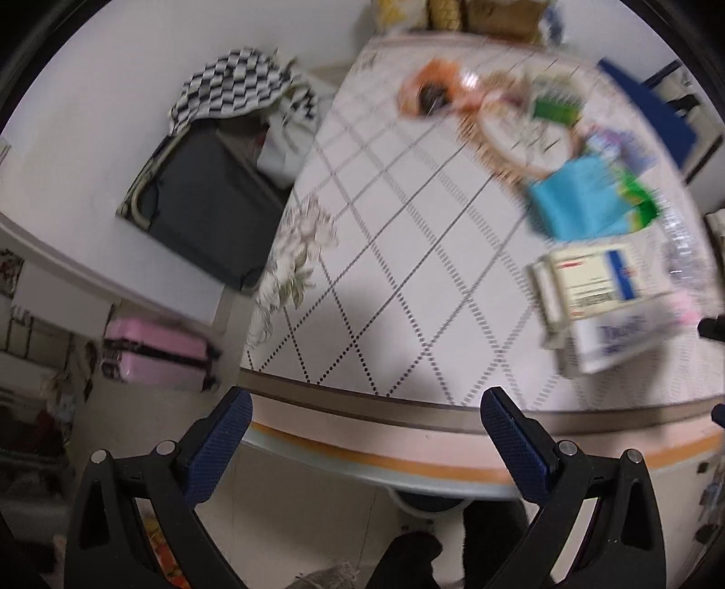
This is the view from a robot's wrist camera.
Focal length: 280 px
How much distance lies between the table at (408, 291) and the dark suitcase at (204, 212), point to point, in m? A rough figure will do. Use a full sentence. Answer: A straight line from the table at (408, 291) to the dark suitcase at (204, 212) would be 0.82 m long.
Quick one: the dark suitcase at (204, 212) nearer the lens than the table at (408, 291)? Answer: no
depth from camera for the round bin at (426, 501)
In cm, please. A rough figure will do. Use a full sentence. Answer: The z-distance from the camera to the round bin at (426, 501) is 62 cm.
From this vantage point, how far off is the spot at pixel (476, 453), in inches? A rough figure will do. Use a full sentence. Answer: In this image, the depth of the spot at pixel (476, 453) is roughly 7 in.
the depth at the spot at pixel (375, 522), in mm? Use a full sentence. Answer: The spot at pixel (375, 522) lies at roughly 735 mm from the camera.
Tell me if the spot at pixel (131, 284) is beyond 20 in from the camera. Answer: yes
